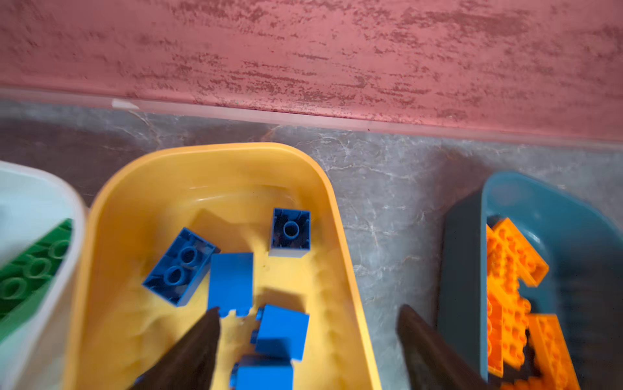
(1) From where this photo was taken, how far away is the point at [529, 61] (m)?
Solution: About 0.244 m.
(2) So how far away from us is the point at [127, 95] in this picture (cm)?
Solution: Its depth is about 26.3 cm.
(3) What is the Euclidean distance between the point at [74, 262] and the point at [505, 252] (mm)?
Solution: 371 mm
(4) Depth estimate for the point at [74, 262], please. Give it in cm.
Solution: Roughly 12.7 cm.
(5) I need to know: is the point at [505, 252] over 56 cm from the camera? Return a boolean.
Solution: false
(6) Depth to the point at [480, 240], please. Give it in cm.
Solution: It's roughly 18.5 cm from the lens.
